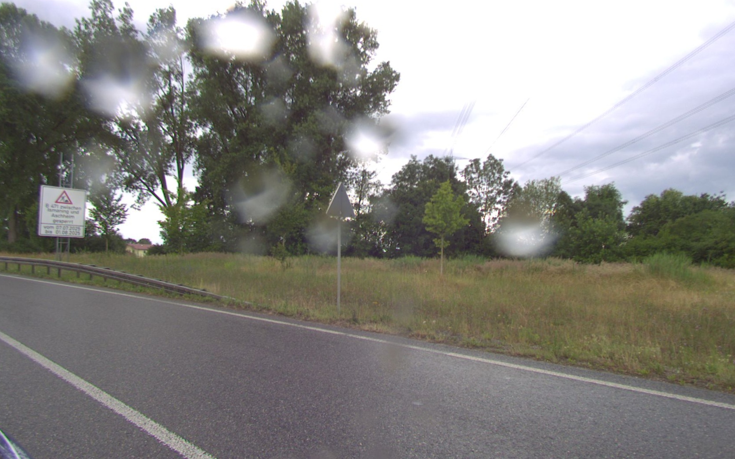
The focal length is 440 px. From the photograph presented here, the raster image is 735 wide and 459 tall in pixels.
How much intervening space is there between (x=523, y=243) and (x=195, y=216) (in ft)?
92.3

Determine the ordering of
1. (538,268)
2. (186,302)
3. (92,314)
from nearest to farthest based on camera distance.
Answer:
(92,314) < (186,302) < (538,268)

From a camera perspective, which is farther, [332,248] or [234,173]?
[234,173]

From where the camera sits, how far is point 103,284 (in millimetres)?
15002

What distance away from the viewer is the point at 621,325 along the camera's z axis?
383 inches

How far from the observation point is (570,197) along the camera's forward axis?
127ft

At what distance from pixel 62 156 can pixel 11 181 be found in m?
8.59

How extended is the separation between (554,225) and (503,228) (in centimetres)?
489

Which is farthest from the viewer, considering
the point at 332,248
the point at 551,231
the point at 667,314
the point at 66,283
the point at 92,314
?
the point at 332,248

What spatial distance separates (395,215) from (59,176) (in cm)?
4989

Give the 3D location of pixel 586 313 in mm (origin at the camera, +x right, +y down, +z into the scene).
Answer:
(5597, 2092, 11214)

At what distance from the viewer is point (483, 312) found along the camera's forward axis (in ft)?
35.6

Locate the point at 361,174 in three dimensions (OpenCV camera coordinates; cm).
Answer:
(-76, -689, 5653)

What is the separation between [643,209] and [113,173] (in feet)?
212

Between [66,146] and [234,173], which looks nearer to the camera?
[234,173]

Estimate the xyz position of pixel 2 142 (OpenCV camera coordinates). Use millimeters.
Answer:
(-38683, -9019, 46305)

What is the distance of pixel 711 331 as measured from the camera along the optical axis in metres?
9.01

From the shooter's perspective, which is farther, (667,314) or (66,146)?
(66,146)

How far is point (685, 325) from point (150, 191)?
196ft

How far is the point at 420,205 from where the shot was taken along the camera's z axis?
41.2 m

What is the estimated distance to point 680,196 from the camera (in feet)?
144

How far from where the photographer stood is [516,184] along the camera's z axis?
37.3 meters

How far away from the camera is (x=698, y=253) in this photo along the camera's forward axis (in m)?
28.2
